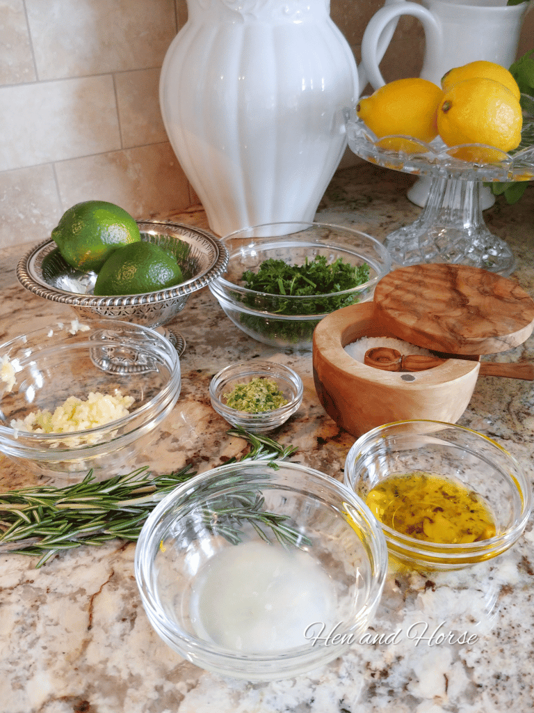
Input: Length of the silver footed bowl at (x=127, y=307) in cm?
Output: That's around 14.2 centimeters.
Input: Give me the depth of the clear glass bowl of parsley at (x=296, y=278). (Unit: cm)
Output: About 70.1 centimeters from the camera.
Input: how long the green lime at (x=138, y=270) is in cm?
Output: Roughly 5.4 centimeters at its longest.
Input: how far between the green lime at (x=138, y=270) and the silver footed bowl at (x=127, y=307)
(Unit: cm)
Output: 2.5 centimeters
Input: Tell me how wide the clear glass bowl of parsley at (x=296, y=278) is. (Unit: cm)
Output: Something like 12.9 centimeters.
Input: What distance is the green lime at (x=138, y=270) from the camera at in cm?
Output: The depth is 64.1 centimeters.
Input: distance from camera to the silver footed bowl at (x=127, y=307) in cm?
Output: Somewhere near 64.4 centimeters.
